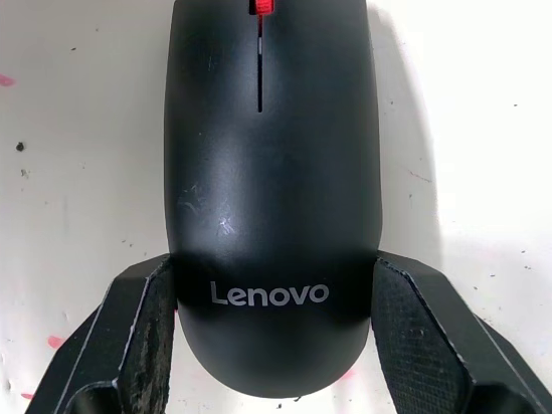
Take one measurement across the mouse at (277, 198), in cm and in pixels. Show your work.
Real span ≈ 5.3 cm
Endpoints: (164, 198), (380, 198)
Apparent span = 380 - 164 = 216 px
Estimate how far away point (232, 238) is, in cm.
8.5
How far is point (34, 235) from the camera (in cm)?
13.5
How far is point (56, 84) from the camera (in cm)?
13.3
